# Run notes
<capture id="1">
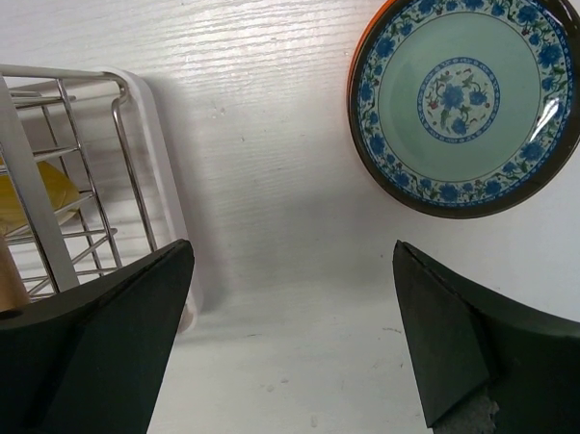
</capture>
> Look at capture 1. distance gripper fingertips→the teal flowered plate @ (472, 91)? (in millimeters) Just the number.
173
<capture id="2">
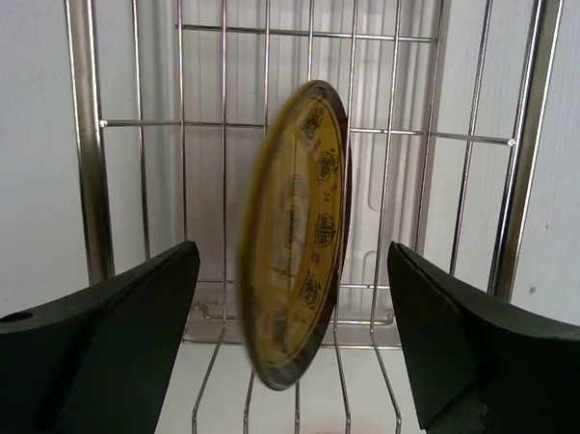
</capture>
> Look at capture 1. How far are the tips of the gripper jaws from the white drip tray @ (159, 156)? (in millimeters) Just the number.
155
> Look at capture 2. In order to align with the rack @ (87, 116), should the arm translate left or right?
left
